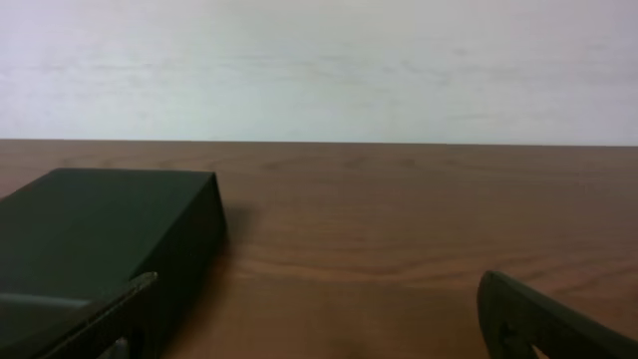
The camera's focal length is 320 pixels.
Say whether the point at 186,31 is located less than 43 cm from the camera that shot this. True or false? false
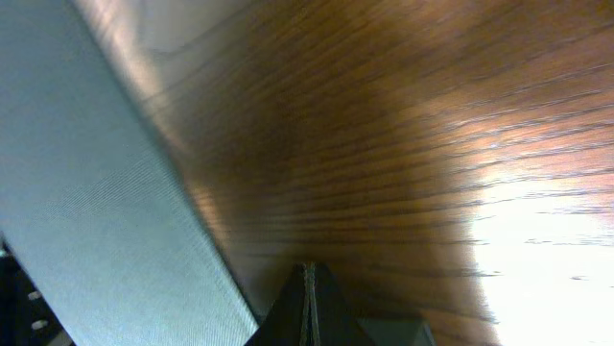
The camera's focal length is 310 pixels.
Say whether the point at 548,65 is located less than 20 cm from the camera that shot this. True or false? true
